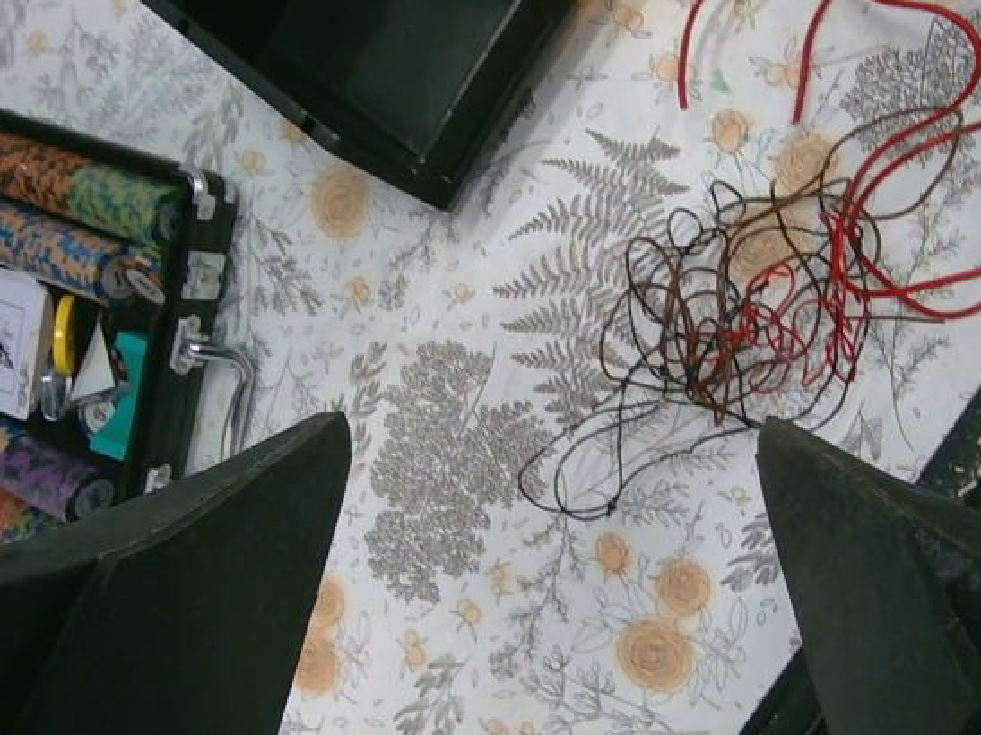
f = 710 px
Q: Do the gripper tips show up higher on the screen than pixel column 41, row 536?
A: Yes
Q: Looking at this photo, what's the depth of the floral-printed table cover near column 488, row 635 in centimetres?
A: 39.2cm
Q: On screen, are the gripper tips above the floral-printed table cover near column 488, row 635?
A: Yes
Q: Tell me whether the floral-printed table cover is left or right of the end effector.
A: Left
